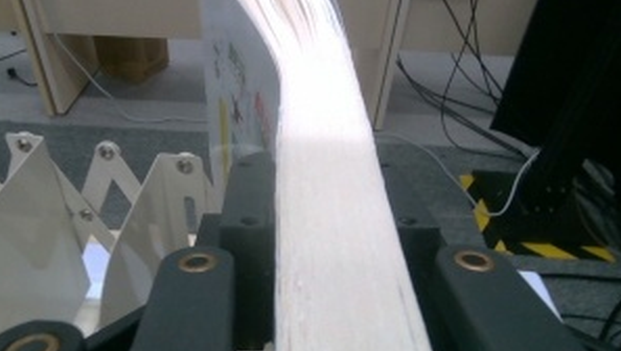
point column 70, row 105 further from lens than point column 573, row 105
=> Yes
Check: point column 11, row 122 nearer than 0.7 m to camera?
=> No
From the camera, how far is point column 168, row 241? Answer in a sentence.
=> The camera is 0.27 m from point column 168, row 241.
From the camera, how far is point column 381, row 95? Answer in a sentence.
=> I'd say 1.64 m.
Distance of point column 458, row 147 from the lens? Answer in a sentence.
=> The camera is 1.70 m from point column 458, row 147.
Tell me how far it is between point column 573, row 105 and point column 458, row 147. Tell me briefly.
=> roughly 0.49 m
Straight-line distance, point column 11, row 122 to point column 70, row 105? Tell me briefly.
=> ~0.21 m
